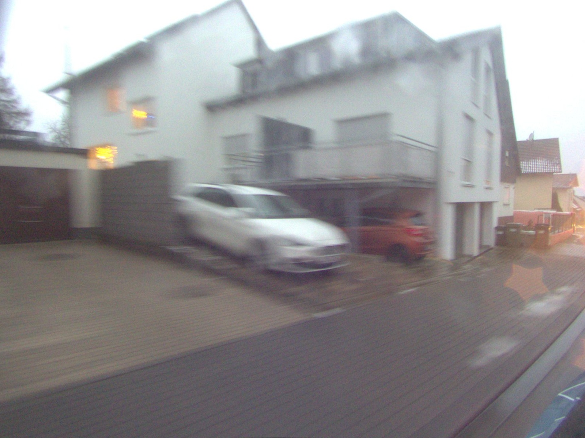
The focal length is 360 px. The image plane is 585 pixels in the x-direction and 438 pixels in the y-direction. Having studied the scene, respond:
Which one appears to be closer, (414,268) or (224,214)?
(224,214)

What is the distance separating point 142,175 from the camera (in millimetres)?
9222

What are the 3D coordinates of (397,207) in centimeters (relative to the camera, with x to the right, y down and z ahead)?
(279, -28, 979)

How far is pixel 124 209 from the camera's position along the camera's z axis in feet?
33.2

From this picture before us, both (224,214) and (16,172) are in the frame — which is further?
(16,172)

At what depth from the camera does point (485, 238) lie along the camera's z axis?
17.1 metres

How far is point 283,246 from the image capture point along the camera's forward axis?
6407 mm

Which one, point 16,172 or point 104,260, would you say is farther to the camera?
point 16,172

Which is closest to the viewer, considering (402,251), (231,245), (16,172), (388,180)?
(231,245)

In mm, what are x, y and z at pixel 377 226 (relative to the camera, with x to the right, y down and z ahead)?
(2270, 194, 9813)

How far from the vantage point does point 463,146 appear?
38.2ft

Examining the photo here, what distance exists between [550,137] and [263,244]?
171ft

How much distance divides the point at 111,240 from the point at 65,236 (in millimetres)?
1845

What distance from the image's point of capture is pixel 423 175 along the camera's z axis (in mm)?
9704

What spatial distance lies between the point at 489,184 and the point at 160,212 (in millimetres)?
13881

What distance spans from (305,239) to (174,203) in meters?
3.55

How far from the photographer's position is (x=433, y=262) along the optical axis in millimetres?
9965

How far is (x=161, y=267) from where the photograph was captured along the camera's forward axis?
7.45 m

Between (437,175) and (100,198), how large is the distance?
34.2ft

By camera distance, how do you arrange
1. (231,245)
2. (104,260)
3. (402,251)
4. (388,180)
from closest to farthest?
1. (231,245)
2. (104,260)
3. (388,180)
4. (402,251)

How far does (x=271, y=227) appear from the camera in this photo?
260 inches

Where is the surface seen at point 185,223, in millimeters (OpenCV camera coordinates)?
(-2558, 98, 8571)

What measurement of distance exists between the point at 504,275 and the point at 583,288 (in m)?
1.48
